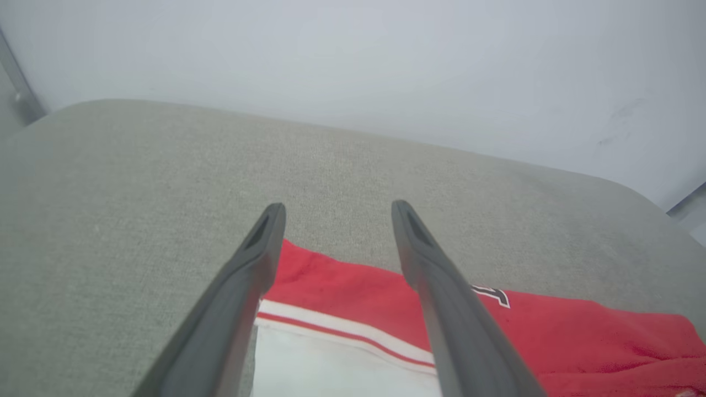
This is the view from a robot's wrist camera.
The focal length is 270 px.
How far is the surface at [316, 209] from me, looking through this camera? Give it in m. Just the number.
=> 0.292
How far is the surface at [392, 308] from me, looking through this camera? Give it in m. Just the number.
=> 0.211
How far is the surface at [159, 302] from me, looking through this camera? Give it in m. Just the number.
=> 0.194
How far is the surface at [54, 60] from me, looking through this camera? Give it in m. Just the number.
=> 0.531
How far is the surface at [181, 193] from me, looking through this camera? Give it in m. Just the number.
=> 0.273
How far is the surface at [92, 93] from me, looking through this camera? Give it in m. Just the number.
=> 0.579
